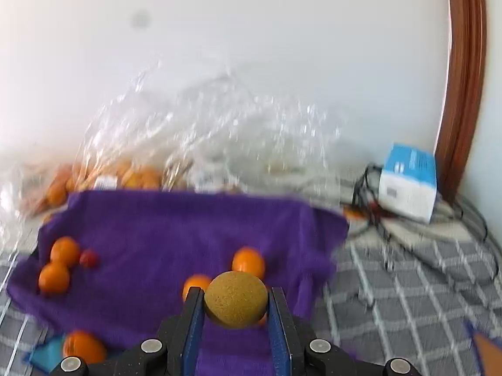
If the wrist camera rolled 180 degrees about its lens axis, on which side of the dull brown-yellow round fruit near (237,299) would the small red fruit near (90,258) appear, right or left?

right

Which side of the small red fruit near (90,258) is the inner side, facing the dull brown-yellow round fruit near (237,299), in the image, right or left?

right

